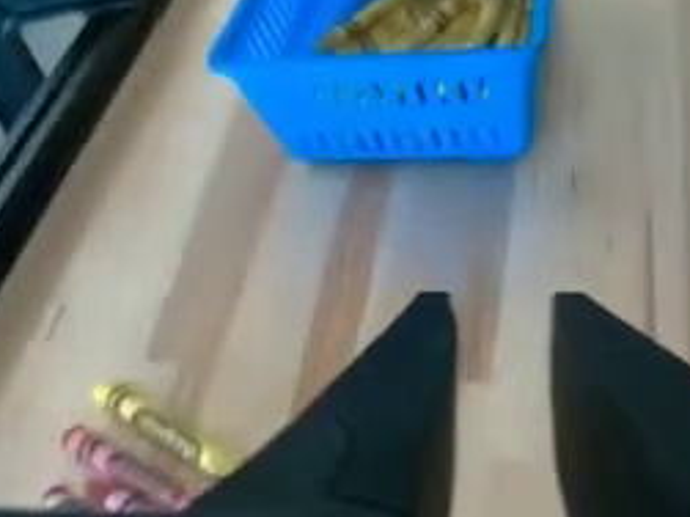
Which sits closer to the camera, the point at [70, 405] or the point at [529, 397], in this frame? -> point at [529, 397]
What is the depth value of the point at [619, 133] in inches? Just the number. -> 12.2
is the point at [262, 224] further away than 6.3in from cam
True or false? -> true
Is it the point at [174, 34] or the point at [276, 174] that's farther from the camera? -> point at [174, 34]
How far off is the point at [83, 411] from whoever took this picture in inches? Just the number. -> 11.4
